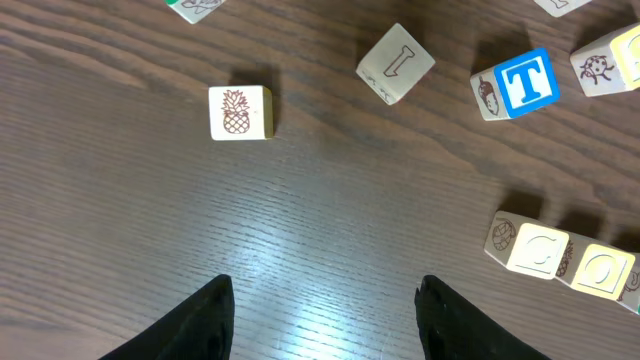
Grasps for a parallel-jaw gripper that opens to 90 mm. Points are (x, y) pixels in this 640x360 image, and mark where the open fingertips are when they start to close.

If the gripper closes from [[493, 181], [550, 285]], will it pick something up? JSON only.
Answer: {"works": true}

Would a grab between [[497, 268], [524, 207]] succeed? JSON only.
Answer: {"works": true}

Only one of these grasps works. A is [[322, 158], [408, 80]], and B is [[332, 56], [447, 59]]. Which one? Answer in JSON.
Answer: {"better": "B", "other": "finger_hits_object"}

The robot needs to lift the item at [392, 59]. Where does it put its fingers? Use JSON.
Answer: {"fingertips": [[358, 39], [419, 101]]}

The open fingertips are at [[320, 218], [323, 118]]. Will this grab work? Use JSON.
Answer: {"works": false, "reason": "misses"}

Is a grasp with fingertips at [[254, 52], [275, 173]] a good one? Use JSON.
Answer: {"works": true}

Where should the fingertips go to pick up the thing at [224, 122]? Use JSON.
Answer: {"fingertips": [[206, 117], [290, 115]]}

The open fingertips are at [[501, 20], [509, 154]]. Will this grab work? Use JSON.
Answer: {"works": true}

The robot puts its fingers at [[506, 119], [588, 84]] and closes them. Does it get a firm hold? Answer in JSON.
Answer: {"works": false, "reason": "finger_hits_object"}

